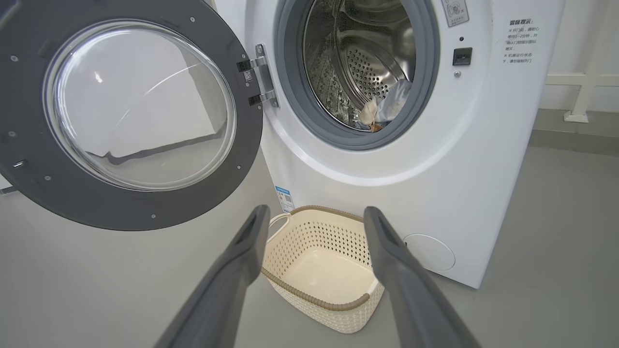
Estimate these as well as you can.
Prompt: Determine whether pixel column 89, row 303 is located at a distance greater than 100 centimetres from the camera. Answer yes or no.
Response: no

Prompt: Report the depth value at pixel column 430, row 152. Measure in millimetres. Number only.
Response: 392

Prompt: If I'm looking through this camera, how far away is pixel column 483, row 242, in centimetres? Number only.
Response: 39.7

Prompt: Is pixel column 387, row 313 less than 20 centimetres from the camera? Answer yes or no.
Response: no

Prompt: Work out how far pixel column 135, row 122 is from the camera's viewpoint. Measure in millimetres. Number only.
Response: 385

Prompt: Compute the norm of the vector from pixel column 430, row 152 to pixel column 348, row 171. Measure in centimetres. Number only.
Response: 18.6

